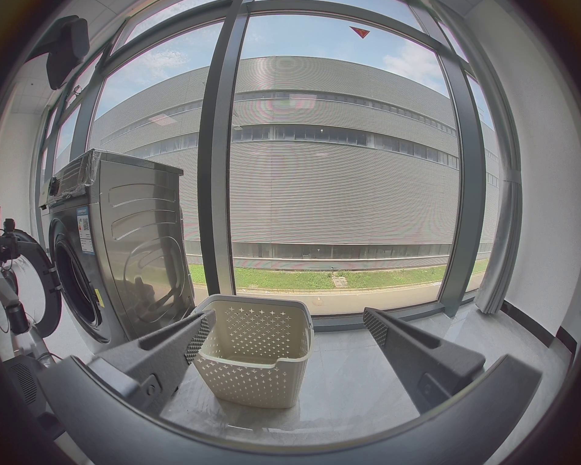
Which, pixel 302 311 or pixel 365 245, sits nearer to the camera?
pixel 302 311

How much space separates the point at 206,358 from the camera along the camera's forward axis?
321mm

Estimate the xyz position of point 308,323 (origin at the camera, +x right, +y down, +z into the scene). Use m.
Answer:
(0.057, 0.289, 0.462)

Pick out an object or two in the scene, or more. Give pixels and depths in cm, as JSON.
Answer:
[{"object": "basket", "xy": [253, 351], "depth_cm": 60.0}]

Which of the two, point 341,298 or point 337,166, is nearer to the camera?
point 337,166

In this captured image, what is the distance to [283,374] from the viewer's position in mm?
326

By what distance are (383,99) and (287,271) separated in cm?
106.7

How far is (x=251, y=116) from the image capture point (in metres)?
0.640

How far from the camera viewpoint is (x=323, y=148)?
0.678 metres

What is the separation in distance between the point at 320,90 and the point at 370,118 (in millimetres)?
287

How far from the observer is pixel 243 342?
597 millimetres

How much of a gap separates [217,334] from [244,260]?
369 mm

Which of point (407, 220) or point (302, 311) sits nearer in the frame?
point (302, 311)

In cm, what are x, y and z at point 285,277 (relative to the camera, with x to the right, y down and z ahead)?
(-2.6, 23.4, 80.5)

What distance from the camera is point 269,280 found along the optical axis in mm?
807

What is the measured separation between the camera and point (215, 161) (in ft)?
1.863

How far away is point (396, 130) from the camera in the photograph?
656 millimetres

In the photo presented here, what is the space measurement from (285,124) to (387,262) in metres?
0.889
